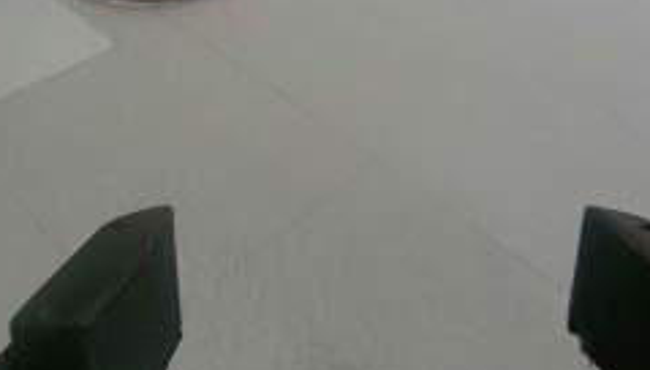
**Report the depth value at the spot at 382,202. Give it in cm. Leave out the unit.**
18.2

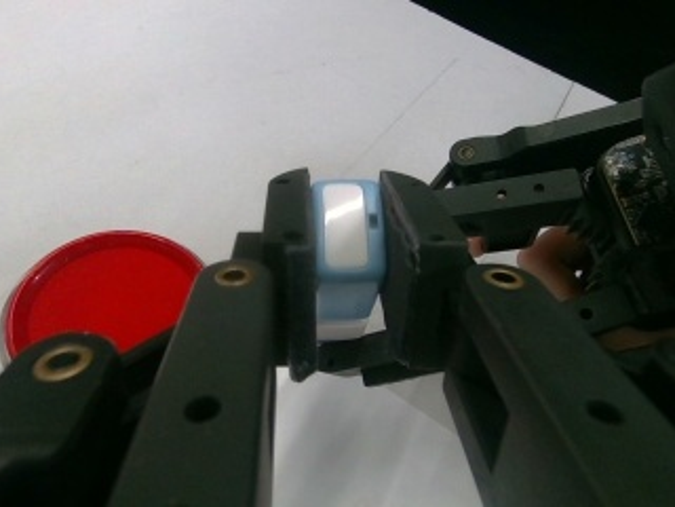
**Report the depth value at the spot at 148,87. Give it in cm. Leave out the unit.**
26.9

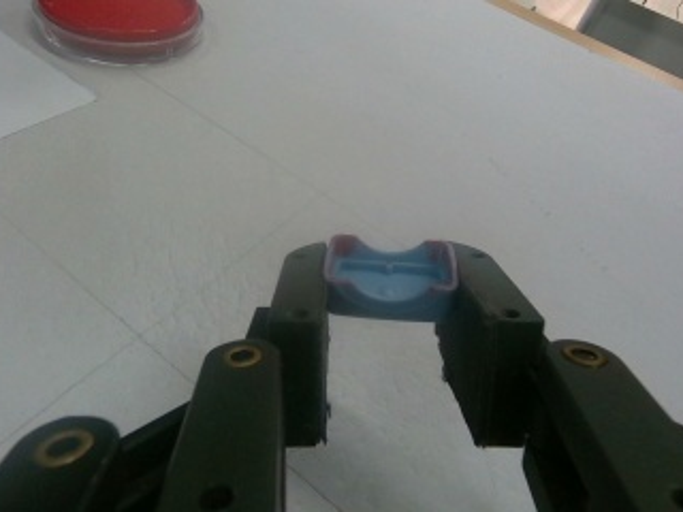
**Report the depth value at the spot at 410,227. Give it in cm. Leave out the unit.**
19.3

